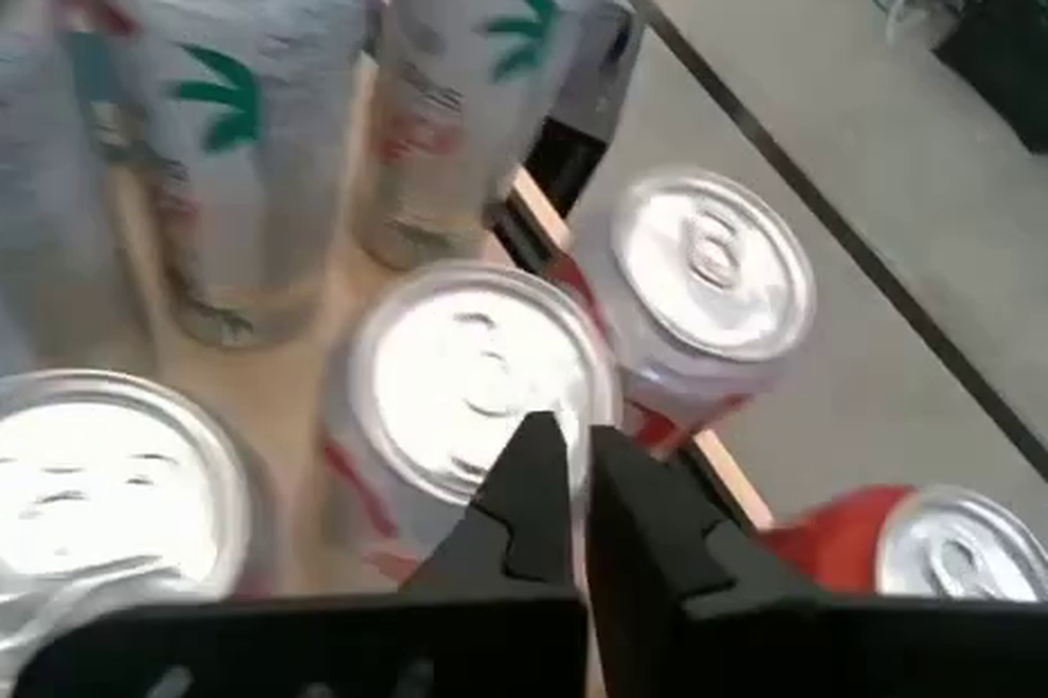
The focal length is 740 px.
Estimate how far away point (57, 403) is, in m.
0.12
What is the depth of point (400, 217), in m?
0.26
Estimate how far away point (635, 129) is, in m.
1.74
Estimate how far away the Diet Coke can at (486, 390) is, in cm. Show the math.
Real size ≈ 6.4 cm
Edge pixels: (323, 465), (600, 338)
Size in pixels = √((600 - 323)² + (465 - 338)²) = 305 px
Distance from the camera = focal length × real size / size in pixels = 740 × 6.4 / 305 = 15.5 cm
